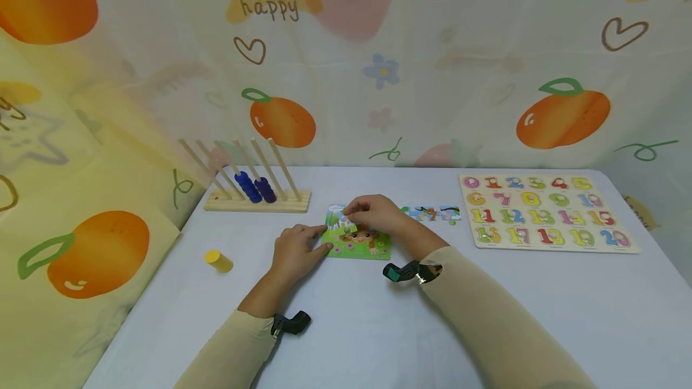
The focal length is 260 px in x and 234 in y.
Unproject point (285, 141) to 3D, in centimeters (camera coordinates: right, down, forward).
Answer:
(-17.1, -14.9, 66.6)

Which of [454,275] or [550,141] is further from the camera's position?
[550,141]

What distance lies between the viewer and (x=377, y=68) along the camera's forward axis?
485mm

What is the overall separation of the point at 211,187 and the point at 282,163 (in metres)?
0.290

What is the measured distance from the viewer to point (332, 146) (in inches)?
26.26

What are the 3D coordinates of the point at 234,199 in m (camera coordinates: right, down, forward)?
(-0.295, 0.013, 0.652)

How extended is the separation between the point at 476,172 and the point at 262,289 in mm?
573

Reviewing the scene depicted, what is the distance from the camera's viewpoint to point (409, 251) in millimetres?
451

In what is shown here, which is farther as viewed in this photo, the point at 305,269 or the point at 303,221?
the point at 303,221

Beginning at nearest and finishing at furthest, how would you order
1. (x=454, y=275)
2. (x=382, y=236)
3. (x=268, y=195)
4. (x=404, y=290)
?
(x=454, y=275) < (x=404, y=290) < (x=382, y=236) < (x=268, y=195)

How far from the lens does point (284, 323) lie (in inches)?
17.04

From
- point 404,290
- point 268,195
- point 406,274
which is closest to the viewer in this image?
point 406,274

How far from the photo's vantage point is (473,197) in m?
0.612

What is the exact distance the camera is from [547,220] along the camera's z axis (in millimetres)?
549

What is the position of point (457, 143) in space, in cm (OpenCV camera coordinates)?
(25.5, -13.8, 63.8)

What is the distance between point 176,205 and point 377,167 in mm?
511

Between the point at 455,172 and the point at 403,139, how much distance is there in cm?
17.1

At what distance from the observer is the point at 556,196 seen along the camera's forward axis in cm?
58.6

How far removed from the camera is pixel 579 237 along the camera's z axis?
51.7cm

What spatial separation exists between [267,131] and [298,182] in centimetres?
16.4

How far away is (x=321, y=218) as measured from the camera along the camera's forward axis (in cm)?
60.4

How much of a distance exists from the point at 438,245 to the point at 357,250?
179mm

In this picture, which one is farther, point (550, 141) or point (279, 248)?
point (550, 141)
